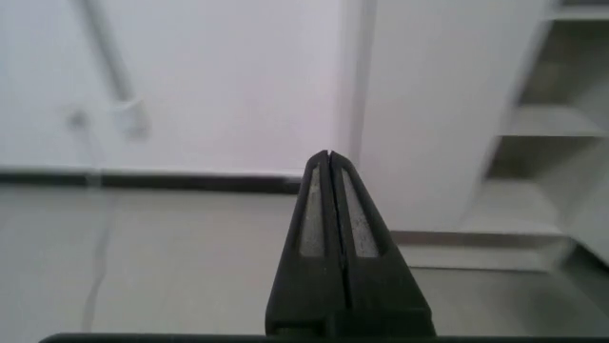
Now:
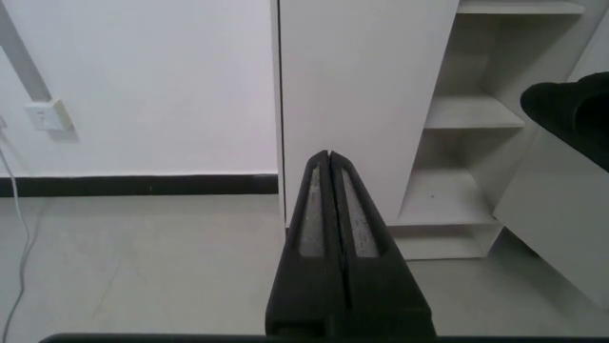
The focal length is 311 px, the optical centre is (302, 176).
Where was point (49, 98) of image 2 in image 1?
[131, 98]
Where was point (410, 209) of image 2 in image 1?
[474, 216]
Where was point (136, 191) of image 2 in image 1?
[200, 188]
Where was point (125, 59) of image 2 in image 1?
[203, 64]
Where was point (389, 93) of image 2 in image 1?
[471, 101]
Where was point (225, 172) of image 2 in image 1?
[285, 173]
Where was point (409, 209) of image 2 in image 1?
[473, 216]
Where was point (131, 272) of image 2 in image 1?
[199, 262]
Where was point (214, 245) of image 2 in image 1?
[275, 242]
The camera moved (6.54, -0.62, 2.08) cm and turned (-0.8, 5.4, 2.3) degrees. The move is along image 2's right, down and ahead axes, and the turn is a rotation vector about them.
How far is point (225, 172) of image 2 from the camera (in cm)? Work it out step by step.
Match in image 1: (285, 173)
Lens distortion: small
Without the rotation = (285, 173) rotated by (0.8, -5.4, -2.3) degrees = (255, 170)
Parallax in x = 255 - 225 = 30 px
Pixels from centre = 255 - 302 = -47 px
Depth = (focal length * move right - pixels from centre * move ahead) / parallax = (311 * 6.54 - (-47) * 2.08) / 30 = (2033.94 - (-97.76)) / 30 = 2131.7 / 30 = 71.1 cm
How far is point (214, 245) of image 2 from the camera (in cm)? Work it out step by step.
Match in image 1: (275, 242)
Lens distortion: small
Without the rotation = (275, 242) rotated by (0.8, -5.4, -2.3) degrees = (248, 240)
Parallax in x = 248 - 214 = 34 px
Pixels from centre = 248 - 302 = -54 px
Depth = (focal length * move right - pixels from centre * move ahead) / parallax = (311 * 6.54 - (-54) * 2.08) / 34 = (2033.94 - (-112.32)) / 34 = 2146.26 / 34 = 63.1 cm
